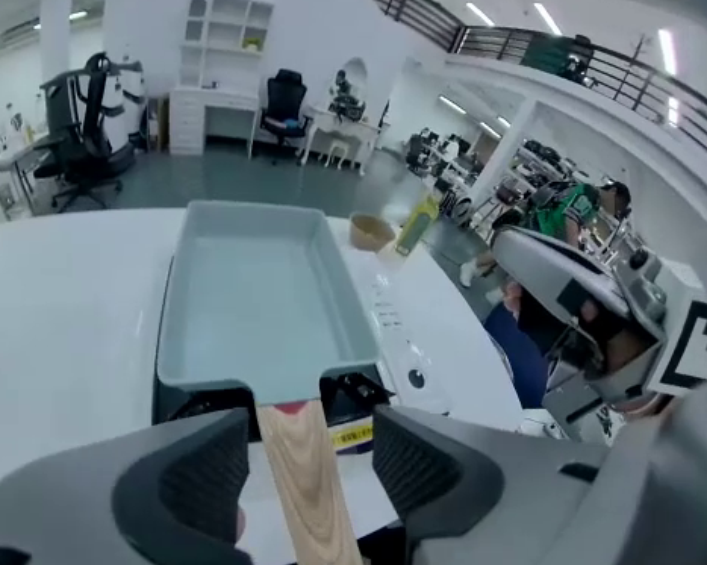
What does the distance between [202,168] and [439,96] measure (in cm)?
609.5

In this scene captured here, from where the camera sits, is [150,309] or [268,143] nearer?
[150,309]

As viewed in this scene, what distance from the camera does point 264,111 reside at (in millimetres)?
2431

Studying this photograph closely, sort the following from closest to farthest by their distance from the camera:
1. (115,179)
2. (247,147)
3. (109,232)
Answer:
(109,232) → (115,179) → (247,147)

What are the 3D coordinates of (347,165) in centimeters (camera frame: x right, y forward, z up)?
(-5.3, 366.6, 197.5)

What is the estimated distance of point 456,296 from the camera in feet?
1.852

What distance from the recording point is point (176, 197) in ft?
5.228

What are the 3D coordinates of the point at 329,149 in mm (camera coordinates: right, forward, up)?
(-309, 3214, 2040)

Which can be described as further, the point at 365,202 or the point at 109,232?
the point at 365,202

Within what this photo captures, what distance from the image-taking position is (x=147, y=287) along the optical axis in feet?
0.865

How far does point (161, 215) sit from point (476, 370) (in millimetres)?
721

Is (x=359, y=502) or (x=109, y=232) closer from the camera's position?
(x=359, y=502)

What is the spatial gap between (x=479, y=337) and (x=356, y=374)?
40.2 centimetres

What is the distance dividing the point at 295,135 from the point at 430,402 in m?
3.291

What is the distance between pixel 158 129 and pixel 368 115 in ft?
9.709

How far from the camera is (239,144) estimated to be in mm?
2828

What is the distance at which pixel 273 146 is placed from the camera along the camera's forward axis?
121.71 inches

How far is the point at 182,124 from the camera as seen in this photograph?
1.883m

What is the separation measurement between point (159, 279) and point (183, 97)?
2909mm

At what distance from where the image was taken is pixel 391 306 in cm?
31.8

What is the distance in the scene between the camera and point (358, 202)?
9.178 ft

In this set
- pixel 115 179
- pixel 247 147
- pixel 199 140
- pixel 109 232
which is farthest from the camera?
pixel 247 147

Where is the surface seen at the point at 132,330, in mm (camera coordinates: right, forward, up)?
(-294, 214, -64)
